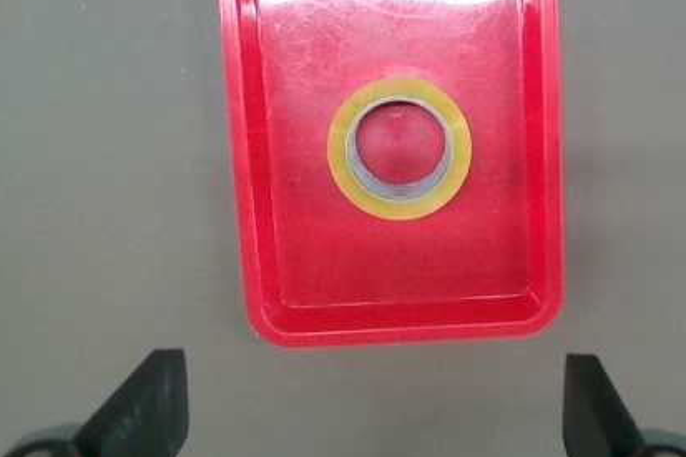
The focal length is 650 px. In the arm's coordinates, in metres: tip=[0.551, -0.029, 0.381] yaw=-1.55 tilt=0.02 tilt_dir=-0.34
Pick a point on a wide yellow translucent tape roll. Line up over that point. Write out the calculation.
Wide yellow translucent tape roll: at (389, 200)
Where the gripper would land: (404, 161)
Error right in the picture ≈ -0.010 m
Error up in the picture ≈ -0.024 m
Picture right, in the arm's axes = (cos(yaw), sin(yaw)) = (cos(-1.55), sin(-1.55)) = (0.021, -1.000)
Picture up, in the arm's axes = (-sin(yaw), cos(yaw)) = (1.000, 0.021)
Move = error right * picture right + error up * picture up = -0.010 * (0.021, -1.000) + (-0.024) * (1.000, 0.021) = (-0.024, 0.009) m
Goal = tip + move = (0.551, -0.029) + (-0.024, 0.009) = (0.527, -0.020) m
Distance to move = sqrt((-0.024)^2 + 0.009^2) = 0.026 m
Lined up to begin with (within 0.02 m)? 0.026 >= 0.02, so no
